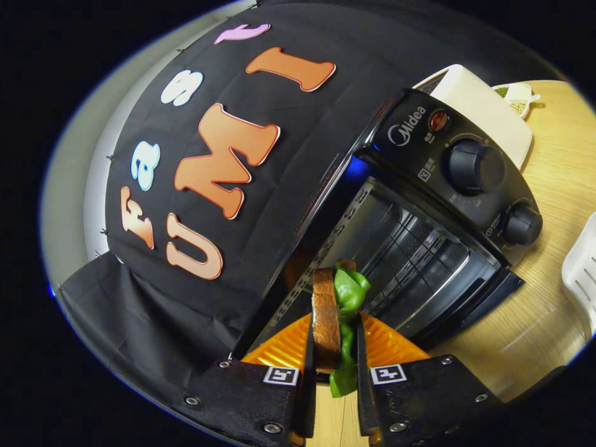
Query: Estimate depth: the sandwich located at (334, 310). Answer in cm.
Result: 10.9
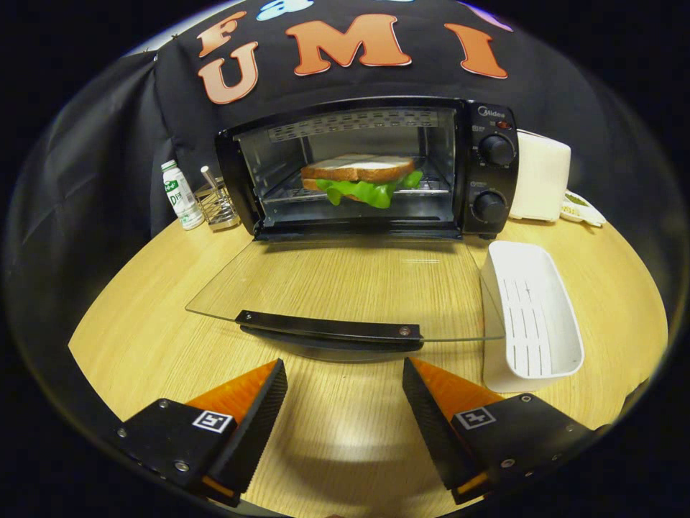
Query: Estimate depth: the small white bottle located at (180, 194). Answer in cm.
Result: 38.1
